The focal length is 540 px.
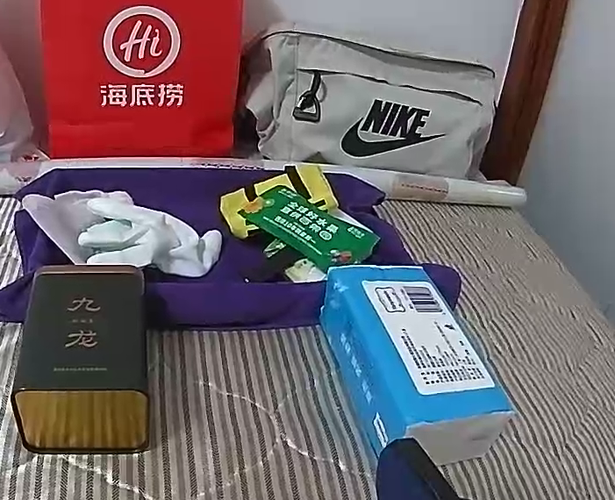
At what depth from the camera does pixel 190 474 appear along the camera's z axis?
0.308m

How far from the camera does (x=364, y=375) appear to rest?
365 mm

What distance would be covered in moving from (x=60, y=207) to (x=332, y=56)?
373 millimetres

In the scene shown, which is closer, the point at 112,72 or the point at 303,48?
the point at 112,72

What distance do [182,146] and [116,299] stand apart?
0.340m

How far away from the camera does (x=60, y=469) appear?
11.16 inches

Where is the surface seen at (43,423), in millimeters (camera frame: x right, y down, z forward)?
(-151, 101, 275)

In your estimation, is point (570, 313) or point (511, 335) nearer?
point (511, 335)

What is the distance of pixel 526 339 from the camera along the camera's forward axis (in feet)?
1.643

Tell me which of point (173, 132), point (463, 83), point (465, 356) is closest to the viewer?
point (465, 356)

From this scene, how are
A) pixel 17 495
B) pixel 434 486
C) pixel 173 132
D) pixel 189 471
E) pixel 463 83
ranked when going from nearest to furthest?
pixel 434 486 → pixel 17 495 → pixel 189 471 → pixel 173 132 → pixel 463 83

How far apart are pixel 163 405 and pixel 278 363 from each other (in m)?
0.098

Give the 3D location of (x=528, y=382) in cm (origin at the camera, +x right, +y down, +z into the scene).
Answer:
(20.5, 11.2, 44.9)

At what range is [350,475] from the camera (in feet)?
1.094

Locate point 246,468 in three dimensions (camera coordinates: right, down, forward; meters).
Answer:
(-0.035, 0.138, 0.321)

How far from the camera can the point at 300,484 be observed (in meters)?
0.320

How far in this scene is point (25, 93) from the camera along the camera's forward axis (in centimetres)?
58.7

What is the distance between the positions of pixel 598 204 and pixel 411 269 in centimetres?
47.8

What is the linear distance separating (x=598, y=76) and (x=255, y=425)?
0.717 meters

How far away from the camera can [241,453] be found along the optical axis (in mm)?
329

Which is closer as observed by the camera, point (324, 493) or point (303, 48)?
point (324, 493)

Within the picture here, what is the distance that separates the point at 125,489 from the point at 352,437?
0.159 metres

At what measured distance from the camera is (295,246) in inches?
18.56
